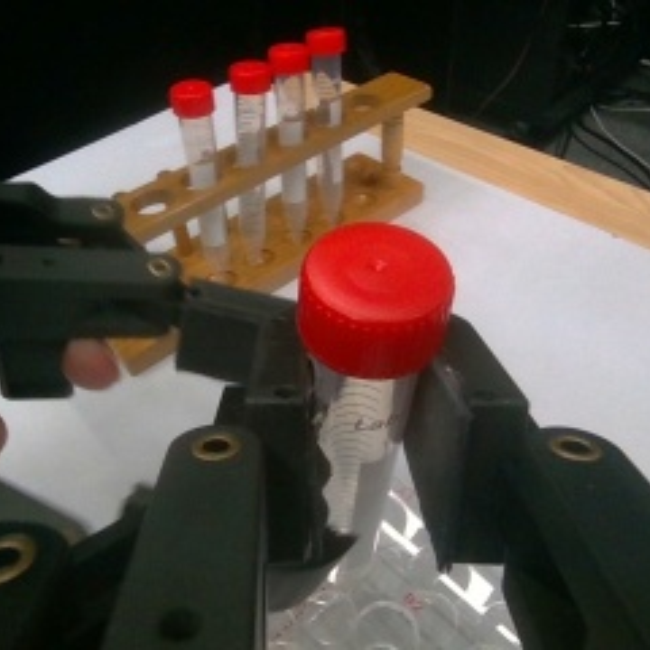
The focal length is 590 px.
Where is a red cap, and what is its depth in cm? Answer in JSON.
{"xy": [377, 277], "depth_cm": 6.8}
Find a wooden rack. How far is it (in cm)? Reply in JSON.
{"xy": [169, 209], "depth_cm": 29.2}
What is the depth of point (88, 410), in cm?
31.5
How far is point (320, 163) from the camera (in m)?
0.368
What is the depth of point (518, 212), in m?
0.411
